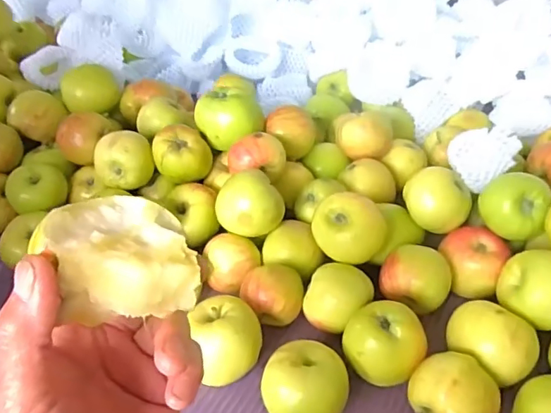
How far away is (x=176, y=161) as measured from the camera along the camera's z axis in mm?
532

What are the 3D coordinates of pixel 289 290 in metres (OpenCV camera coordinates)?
(0.012, 0.074, 0.455)

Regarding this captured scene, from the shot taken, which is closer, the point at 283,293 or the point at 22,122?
the point at 283,293

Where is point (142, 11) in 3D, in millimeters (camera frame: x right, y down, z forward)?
(-181, -265, 702)

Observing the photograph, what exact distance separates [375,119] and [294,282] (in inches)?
8.28

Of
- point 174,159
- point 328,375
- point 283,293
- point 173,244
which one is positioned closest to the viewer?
point 173,244

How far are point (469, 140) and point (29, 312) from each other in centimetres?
42.0

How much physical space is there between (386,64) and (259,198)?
31.5 cm

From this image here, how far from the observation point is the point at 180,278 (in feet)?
0.71

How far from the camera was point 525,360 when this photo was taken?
1.276 feet

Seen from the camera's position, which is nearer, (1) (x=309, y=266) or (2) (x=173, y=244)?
(2) (x=173, y=244)

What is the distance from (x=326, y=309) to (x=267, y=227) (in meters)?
0.10

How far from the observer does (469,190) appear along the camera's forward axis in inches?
19.65

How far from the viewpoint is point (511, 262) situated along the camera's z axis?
1.464ft

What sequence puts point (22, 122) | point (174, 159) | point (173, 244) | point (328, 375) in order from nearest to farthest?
1. point (173, 244)
2. point (328, 375)
3. point (174, 159)
4. point (22, 122)

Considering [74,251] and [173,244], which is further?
[173,244]

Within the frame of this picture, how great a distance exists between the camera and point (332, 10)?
735 mm

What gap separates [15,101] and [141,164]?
199 mm

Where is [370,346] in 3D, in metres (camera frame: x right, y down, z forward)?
(0.073, 0.107, 0.396)

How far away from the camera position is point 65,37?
738mm

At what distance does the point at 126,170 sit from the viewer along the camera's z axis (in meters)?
0.54

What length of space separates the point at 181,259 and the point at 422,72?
538mm

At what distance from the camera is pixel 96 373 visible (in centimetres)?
23.5
